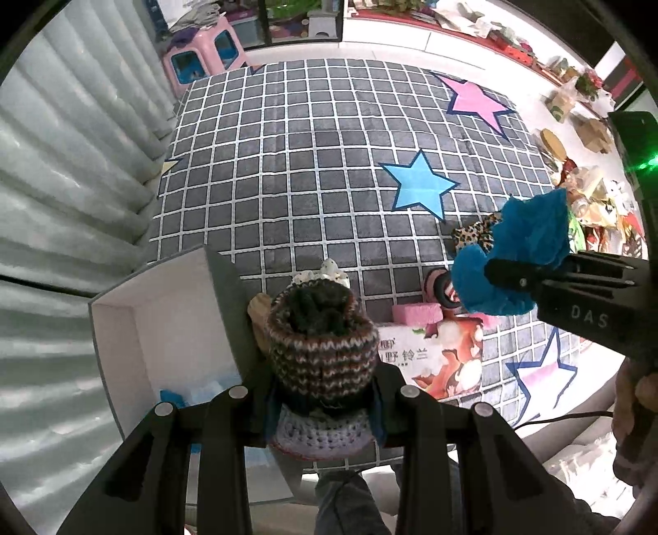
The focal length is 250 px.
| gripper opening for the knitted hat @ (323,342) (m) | 0.034 |
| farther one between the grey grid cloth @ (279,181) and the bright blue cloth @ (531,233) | grey grid cloth |
